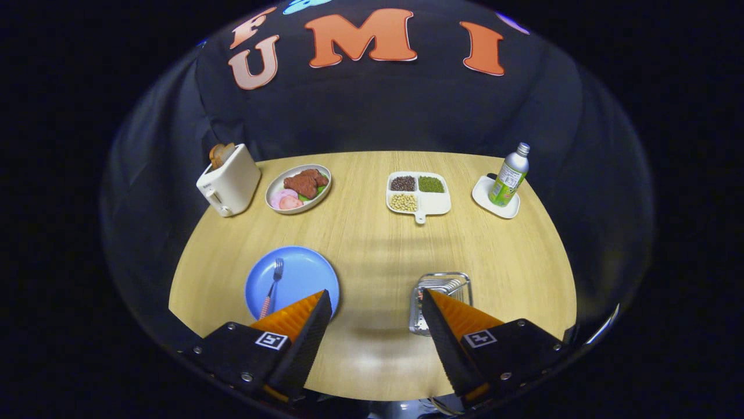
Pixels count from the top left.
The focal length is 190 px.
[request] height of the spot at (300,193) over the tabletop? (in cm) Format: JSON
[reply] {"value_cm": 1.9}
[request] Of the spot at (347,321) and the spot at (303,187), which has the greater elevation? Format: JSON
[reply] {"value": "spot at (303,187)"}
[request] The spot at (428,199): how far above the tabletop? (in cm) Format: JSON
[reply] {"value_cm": 1.8}
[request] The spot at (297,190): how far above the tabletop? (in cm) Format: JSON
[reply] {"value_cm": 2.2}
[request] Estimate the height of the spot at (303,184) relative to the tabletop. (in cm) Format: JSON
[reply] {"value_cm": 3.1}
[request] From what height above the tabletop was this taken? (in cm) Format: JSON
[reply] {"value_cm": 33.0}
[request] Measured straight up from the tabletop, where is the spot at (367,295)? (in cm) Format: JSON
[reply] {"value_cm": 0.0}
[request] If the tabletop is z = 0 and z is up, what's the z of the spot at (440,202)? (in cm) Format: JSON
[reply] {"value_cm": 1.7}
